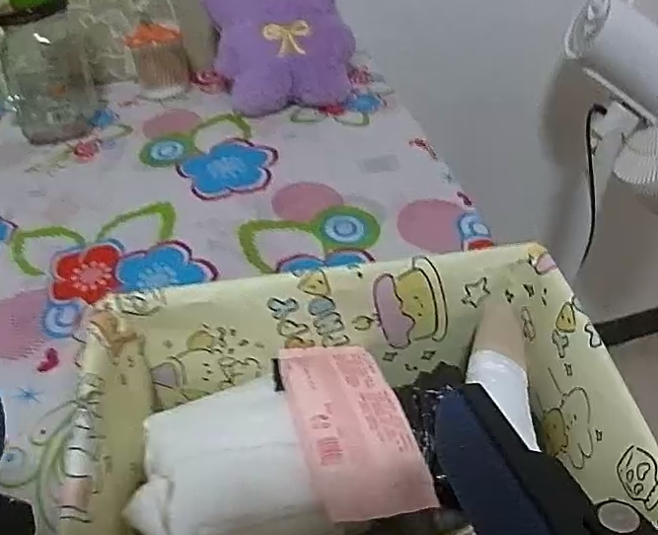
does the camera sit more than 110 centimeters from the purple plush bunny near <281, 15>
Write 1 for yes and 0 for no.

0

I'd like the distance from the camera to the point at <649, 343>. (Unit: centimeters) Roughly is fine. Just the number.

128

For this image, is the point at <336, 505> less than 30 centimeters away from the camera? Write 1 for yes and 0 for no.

1

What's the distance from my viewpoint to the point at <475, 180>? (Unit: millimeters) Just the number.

875

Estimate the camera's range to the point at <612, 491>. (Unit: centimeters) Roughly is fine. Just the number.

19

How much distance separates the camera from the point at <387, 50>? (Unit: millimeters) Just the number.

717

